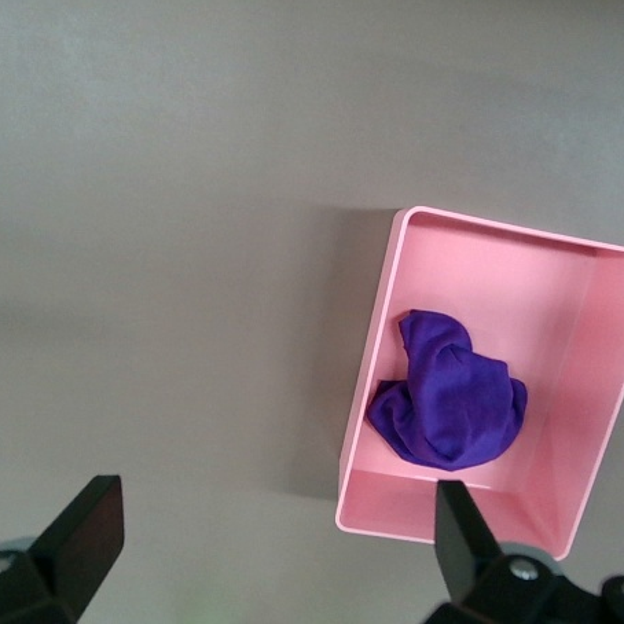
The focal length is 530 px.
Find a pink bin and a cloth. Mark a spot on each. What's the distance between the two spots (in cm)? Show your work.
Pink bin: at (558, 307), depth ≈ 57.7 cm
Cloth: at (455, 417), depth ≈ 53.3 cm
Difference across the image ≈ 16.5 cm
Depth difference = 57.7 - 53.3 = 4.4 cm
Total distance = √(difference across the image² + depth difference²) = √(16.5² + 4.4²) = 17.1 cm
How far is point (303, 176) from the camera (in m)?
0.536
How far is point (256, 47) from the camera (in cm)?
50.5
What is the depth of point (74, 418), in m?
0.594
